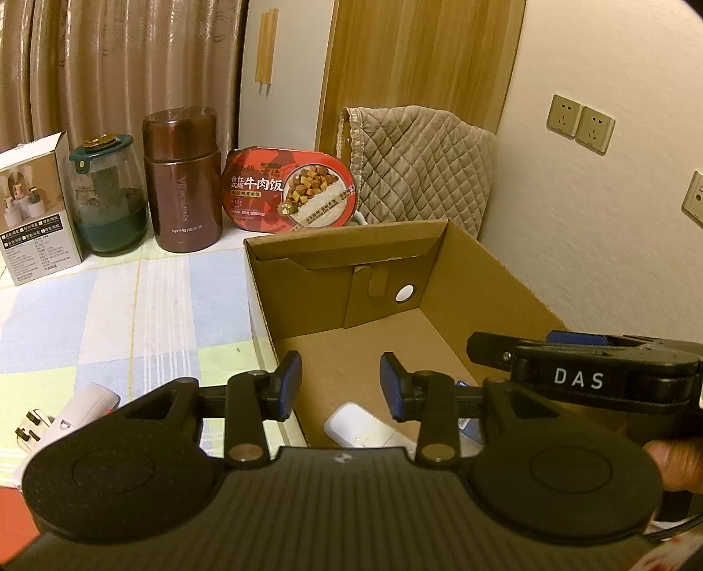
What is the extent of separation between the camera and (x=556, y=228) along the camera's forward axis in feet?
2.17

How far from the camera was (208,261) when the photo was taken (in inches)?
16.91

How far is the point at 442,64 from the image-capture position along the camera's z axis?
22.01 inches

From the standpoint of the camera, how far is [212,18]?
2.922 feet

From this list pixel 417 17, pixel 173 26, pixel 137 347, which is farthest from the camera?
pixel 173 26

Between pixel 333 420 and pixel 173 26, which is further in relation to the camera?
pixel 173 26

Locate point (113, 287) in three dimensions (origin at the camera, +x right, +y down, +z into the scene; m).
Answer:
(-0.303, 0.012, 0.357)

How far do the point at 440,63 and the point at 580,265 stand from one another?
550 millimetres

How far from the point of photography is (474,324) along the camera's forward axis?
32.1 centimetres

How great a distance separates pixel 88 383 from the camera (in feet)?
0.78

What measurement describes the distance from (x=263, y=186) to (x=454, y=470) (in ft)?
1.55

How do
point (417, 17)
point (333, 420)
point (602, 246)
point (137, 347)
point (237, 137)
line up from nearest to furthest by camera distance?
point (333, 420)
point (137, 347)
point (417, 17)
point (602, 246)
point (237, 137)

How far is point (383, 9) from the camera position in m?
0.44

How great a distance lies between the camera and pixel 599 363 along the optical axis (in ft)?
0.30

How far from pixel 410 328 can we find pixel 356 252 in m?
0.13

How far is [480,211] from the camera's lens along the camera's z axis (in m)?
0.76

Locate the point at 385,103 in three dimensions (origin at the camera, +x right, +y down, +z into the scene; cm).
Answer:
(8.2, -33.7, 56.5)

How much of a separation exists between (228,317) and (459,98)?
25.99 inches

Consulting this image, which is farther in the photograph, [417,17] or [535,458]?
[417,17]

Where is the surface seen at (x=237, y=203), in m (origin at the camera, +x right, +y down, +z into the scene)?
(-0.163, -0.116, 0.477)

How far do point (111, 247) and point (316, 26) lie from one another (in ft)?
1.72

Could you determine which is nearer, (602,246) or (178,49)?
(602,246)

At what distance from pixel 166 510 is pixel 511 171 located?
90.6 centimetres
